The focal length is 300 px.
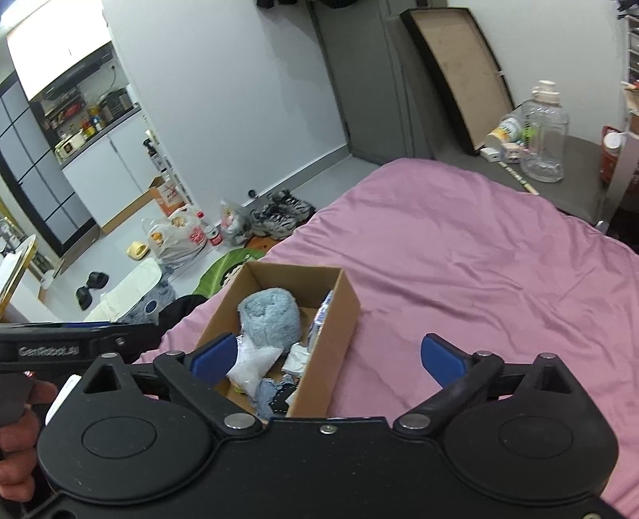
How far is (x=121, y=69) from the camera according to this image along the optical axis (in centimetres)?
176.9

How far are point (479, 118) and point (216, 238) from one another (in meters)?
1.21

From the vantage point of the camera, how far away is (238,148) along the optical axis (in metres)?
1.32

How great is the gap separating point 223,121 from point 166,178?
0.66 metres

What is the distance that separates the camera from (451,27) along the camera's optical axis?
602mm

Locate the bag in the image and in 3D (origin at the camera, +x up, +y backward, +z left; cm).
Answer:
(252, 363), at (-12.0, -34.1, 9.3)

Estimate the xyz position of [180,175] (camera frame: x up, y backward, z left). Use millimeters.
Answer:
(413, -1228, 690)

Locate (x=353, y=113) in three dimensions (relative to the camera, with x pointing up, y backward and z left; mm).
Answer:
(820, -1480, -136)

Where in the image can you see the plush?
(269,314)

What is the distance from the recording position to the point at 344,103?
4.822 feet

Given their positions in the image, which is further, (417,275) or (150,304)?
(150,304)

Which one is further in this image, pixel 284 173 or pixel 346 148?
pixel 346 148

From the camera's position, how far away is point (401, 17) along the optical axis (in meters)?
0.52

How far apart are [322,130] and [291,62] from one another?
0.44 m

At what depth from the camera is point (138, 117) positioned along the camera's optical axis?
1795 mm

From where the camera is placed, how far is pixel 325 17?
1.09 meters

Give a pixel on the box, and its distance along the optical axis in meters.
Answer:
[334,319], 0.329 meters

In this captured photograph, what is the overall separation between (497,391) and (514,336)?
30.2 centimetres

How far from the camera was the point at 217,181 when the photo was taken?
1.34 meters
